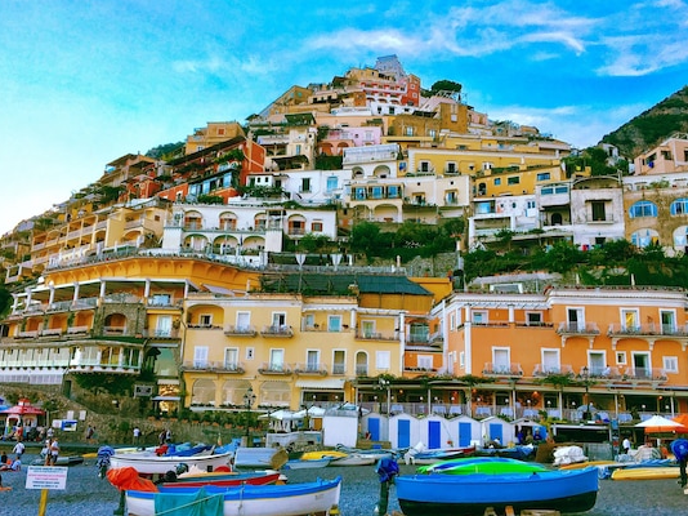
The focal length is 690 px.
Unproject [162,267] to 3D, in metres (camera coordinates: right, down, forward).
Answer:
(-12.92, 0.69, 49.11)

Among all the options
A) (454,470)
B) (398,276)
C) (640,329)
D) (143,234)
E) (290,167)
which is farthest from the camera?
(290,167)

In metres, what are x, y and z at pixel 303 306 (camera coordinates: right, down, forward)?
(-2.48, 2.94, 42.08)

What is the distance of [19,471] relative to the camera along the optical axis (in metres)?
26.8

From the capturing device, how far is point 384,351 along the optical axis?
41.0m

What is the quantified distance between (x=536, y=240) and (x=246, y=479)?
42002mm

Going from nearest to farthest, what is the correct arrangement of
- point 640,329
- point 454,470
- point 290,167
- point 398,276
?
point 454,470 → point 640,329 → point 398,276 → point 290,167

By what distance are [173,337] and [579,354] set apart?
79.7 ft

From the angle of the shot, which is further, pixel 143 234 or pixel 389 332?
pixel 143 234

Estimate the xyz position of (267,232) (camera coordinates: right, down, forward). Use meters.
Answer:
(-6.34, -2.08, 56.98)

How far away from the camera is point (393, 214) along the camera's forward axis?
62.5 meters

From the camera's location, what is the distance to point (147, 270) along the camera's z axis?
49021 millimetres

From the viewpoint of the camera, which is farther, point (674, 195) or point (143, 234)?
point (143, 234)

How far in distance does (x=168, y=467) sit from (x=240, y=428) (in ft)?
47.1

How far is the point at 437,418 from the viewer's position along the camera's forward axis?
108ft

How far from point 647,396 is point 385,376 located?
13.8 m

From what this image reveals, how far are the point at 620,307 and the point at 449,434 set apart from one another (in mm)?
12984

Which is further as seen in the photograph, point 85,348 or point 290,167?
point 290,167

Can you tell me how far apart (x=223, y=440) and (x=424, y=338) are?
1574 cm

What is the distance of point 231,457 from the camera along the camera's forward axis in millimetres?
22163

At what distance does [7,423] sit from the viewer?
126 ft

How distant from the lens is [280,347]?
136ft

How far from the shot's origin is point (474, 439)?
105 ft
